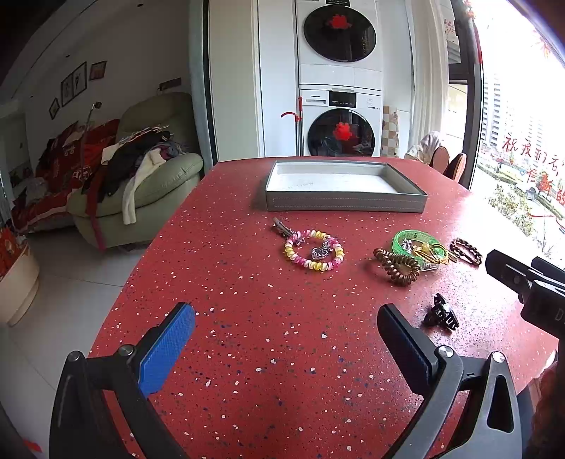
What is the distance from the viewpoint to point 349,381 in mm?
133

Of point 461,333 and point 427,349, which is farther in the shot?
point 461,333

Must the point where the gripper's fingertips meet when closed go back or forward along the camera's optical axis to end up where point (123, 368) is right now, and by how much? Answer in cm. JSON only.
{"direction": "back", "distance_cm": 7.7}

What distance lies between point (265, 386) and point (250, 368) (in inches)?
0.77

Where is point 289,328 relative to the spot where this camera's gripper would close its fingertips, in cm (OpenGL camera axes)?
(0.4, -4.1, -4.9)

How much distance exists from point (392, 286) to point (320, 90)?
57.16 inches

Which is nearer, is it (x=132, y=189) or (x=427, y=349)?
(x=427, y=349)

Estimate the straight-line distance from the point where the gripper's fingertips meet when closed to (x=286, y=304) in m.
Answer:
0.075

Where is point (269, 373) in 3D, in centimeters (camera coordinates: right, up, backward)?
(-1.2, -10.0, -14.4)

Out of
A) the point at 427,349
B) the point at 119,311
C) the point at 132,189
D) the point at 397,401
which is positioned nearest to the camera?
the point at 427,349

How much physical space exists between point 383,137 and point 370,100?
0.318m

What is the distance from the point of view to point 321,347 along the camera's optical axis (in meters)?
0.161

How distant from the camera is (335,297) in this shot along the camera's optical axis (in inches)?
8.04

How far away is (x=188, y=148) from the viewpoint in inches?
49.89

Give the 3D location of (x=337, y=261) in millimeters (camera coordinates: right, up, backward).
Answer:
(59, -22, -240)

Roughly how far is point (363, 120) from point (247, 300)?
1529 millimetres

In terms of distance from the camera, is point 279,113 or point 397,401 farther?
point 279,113

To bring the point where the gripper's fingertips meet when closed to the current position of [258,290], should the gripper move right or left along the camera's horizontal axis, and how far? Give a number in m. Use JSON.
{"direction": "left", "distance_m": 0.027}

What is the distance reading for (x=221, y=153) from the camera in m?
1.207

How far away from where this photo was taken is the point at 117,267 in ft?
3.524

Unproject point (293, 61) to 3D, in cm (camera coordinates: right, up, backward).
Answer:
(6.0, 121.6, -109.6)

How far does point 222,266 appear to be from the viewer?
25.2 centimetres

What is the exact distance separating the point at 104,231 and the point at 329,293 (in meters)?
1.380

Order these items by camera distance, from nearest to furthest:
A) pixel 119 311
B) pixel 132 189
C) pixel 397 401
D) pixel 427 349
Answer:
1. pixel 427 349
2. pixel 397 401
3. pixel 119 311
4. pixel 132 189

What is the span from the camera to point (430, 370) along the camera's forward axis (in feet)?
0.183

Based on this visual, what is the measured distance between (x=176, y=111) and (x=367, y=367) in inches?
69.85

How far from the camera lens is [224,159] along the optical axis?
4.045ft
